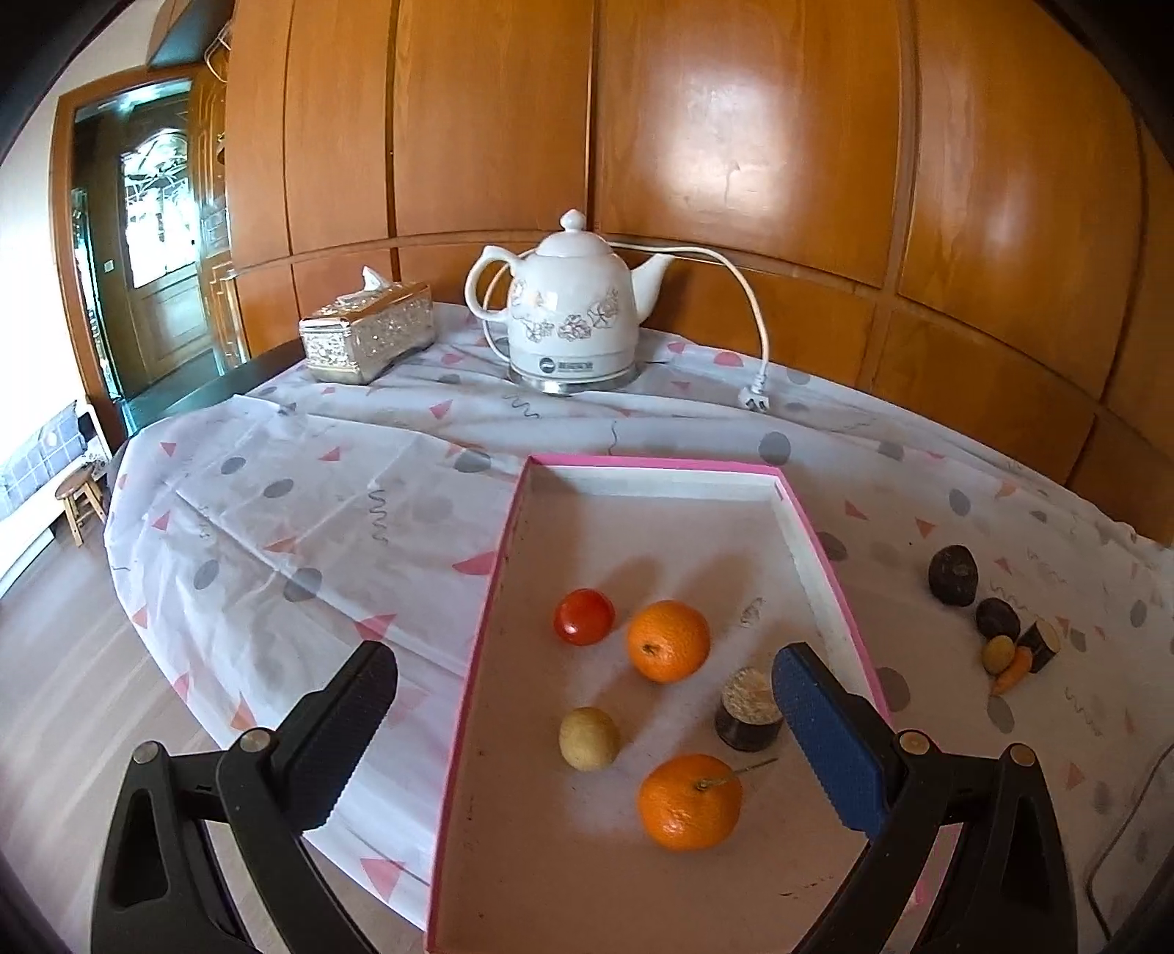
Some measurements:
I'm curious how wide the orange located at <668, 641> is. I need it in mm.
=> Roughly 38mm
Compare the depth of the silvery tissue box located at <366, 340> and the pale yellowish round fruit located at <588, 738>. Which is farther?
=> The silvery tissue box
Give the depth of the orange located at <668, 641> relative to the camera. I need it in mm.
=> Roughly 191mm
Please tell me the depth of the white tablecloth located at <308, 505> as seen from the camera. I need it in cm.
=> Roughly 31.9cm
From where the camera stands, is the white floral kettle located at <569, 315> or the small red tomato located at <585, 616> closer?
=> The small red tomato
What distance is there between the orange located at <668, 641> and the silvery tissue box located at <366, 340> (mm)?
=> Roughly 514mm
